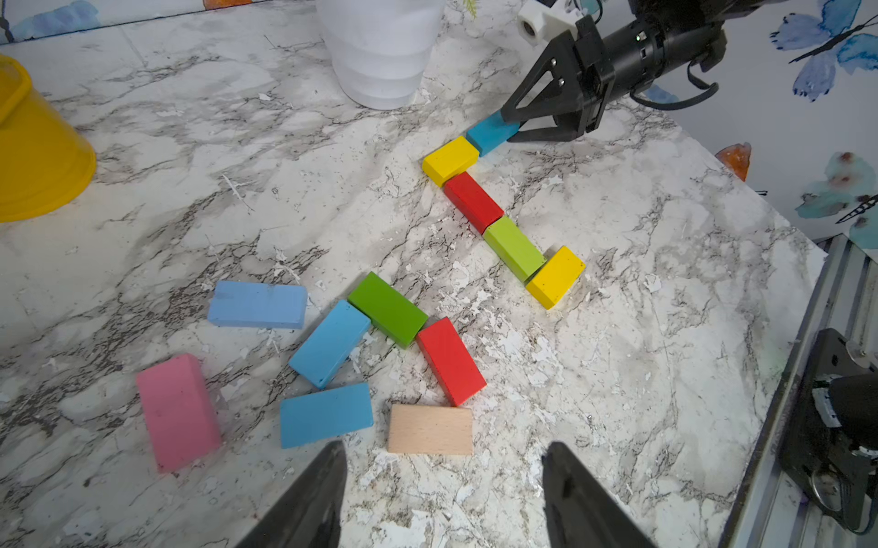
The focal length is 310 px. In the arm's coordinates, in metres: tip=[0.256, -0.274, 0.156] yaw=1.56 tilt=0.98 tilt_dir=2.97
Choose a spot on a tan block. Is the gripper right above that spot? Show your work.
Tan block: at (430, 429)
Where the gripper would land: (399, 454)
Offset right in the image ≈ 0.021 m
Offset up in the image ≈ 0.014 m
Image right, in the arm's axes = (cos(yaw), sin(yaw)) = (cos(1.56), sin(1.56)) = (0.011, 1.000)
Image up, in the arm's axes = (-sin(yaw), cos(yaw)) = (-1.000, 0.011)
Move = offset right * image right + offset up * image up = 0.021 * (0.011, 1.000) + 0.014 * (-1.000, 0.011) = (-0.014, 0.021) m
Target = tip + move = (0.256, -0.274) + (-0.014, 0.021) = (0.242, -0.253) m
Distance to move = sqrt((-0.014)^2 + 0.021^2) = 0.025 m
Lined up (within 0.02 m)? 0.025 >= 0.02, so no
